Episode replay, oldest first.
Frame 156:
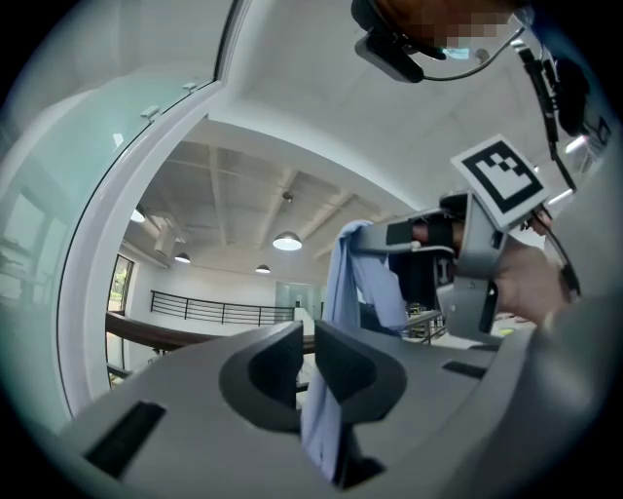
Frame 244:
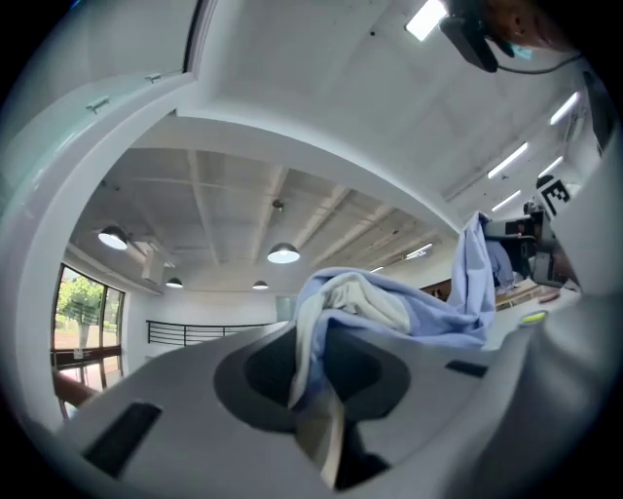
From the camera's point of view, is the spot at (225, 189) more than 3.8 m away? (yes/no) no
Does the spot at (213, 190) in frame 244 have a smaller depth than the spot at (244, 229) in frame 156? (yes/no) yes
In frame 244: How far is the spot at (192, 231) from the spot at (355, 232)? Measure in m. about 4.93 m
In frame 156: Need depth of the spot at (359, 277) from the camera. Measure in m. about 0.14 m
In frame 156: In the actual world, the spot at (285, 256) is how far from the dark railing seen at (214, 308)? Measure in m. about 3.58 m
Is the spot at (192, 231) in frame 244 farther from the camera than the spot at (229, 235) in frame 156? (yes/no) no
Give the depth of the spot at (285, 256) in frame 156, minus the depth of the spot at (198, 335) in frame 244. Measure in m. 2.51 m
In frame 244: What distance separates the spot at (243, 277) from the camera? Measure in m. about 5.46 m
